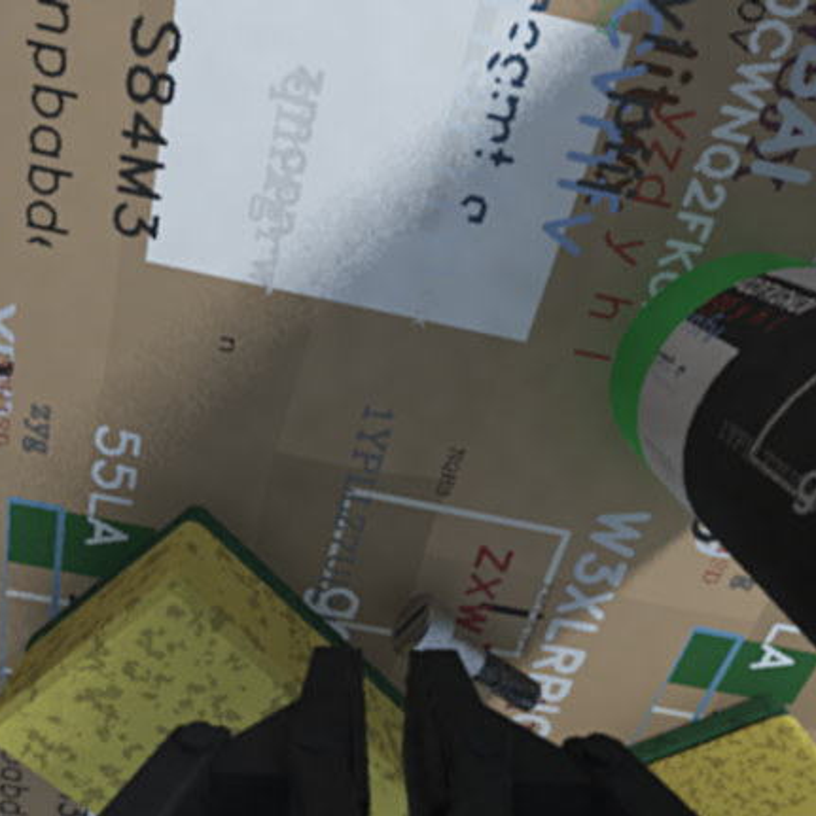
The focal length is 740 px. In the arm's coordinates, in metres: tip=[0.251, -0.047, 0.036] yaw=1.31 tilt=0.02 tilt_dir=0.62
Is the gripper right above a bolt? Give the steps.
Bolt: at (438, 631)
Spot straight below the gripper: (366, 544)
Error right in the image ≈ 0.015 m
Error up in the image ≈ -0.014 m
Image right, in the arm's axes = (cos(yaw), sin(yaw)) = (cos(1.31), sin(1.31)) = (0.258, 0.966)
Image up, in the arm's axes = (-sin(yaw), cos(yaw)) = (-0.966, 0.258)
Move = error right · image right + error up · image up = 0.015 · (0.258, 0.966) + (-0.014) · (-0.966, 0.258) = (0.017, 0.011) m
New position = tip + move = (0.251, -0.047) + (0.017, 0.011) = (0.268, -0.036) m
Length of the move = √(0.017² + 0.011²) = 0.02025 m
Lined up (within 0.02 m)? 0.02025 ≥ 0.02, so no
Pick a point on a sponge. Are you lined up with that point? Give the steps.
Sponge: at (177, 665)
Spot straight below the gripper: (366, 544)
Error right in the image ≈ -0.037 m
Error up in the image ≈ -0.009 m
Image right, in the arm's axes = (cos(yaw), sin(yaw)) = (cos(1.31), sin(1.31)) = (0.258, 0.966)
Image up, in the arm's axes = (-sin(yaw), cos(yaw)) = (-0.966, 0.258)
Move = error right · image right + error up · image up = -0.037 · (0.258, 0.966) + (-0.009) · (-0.966, 0.258) = (-0.001, -0.038) m
New position = tip + move = (0.251, -0.047) + (-0.001, -0.038) = (0.250, -0.085) m
Length of the move = √((-0.001)² + (-0.038)²) = 0.038 m
Lined up (within 0.02 m)? 0.038 ≥ 0.02, so no
